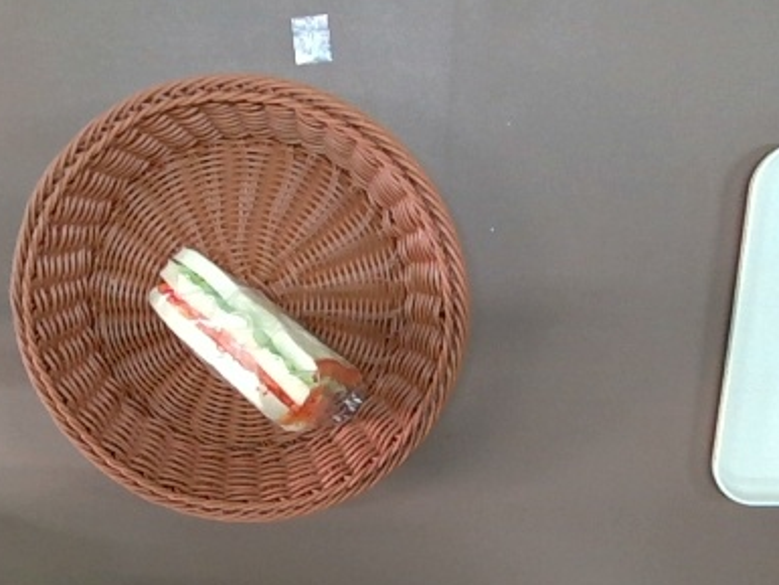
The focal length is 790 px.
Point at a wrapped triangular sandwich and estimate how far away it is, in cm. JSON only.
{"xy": [249, 341], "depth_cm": 47.5}
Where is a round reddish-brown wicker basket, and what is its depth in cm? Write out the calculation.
Position in the image: (83, 369)
Endpoints: (78, 136), (403, 461)
Span in the image = √((403 − 78)² + (461 − 136)²) = 460 px
True span ≈ 29.4 cm
Depth = focal length × true span ÷ span in the image = 790 × 29.4 ÷ 460 = 50.5 cm
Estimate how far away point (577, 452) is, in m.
0.583
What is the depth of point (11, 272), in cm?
56.0
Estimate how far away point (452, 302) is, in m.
0.502
